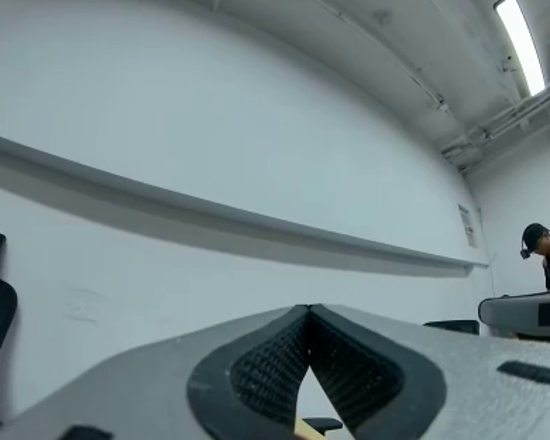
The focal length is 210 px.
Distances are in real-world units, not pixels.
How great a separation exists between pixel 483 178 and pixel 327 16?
3.495 m

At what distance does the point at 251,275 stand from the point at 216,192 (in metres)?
0.409

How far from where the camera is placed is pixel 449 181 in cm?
229.6

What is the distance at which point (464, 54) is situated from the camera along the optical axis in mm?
1348

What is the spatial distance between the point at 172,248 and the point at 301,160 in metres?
0.778

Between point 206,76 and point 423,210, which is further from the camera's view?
point 423,210

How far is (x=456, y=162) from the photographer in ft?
8.750

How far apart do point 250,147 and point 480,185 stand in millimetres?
3887

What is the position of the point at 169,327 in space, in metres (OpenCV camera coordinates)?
(-0.416, 0.425, 0.772)

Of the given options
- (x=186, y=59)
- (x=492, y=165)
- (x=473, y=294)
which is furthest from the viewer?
(x=492, y=165)

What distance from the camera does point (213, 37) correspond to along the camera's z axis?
1.162m

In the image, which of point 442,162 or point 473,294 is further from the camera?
point 442,162

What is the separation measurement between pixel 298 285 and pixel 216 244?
1.491 feet

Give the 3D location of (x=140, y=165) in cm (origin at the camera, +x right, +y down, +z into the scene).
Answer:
(-52.7, -20.0, 75.6)

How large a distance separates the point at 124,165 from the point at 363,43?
207.7 centimetres

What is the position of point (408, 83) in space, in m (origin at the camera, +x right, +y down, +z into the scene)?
(1.393, -1.446, 1.724)

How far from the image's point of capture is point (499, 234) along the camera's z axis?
7.193ft

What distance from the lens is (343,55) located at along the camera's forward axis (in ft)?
5.239

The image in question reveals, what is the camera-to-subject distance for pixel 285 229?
1077 millimetres

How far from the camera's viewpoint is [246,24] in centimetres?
138.2

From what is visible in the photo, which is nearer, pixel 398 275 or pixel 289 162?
pixel 289 162

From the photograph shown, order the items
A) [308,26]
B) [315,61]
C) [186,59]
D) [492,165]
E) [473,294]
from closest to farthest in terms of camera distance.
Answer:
[186,59] → [308,26] → [315,61] → [473,294] → [492,165]

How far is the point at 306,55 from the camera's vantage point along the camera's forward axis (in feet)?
5.312
